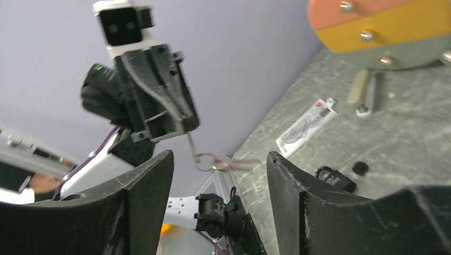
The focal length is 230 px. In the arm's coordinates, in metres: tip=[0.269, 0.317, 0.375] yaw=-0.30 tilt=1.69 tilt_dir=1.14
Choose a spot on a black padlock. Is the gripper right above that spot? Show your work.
Black padlock: pixel (329, 175)
Spot straight below the gripper: below the picture
Gap right in the picture ≈ -0.064 m
Gap up in the picture ≈ 0.193 m
Picture right, in the arm's axes = (cos(yaw), sin(yaw)) = (cos(-0.30), sin(-0.30)) = (0.955, -0.296)
Picture up, in the arm's axes = (-sin(yaw), cos(yaw)) = (0.296, 0.955)
Move = gap right · picture right + gap up · picture up = -0.064 · (0.955, -0.296) + 0.193 · (0.296, 0.955) = (-0.004, 0.203) m
Goal = tip + move = (0.269, 0.317) + (-0.004, 0.203) = (0.265, 0.520) m
Length of the move = √((-0.004)² + 0.203²) = 0.203 m
Lined up (within 0.02 m)? 0.203 ≥ 0.02, so no
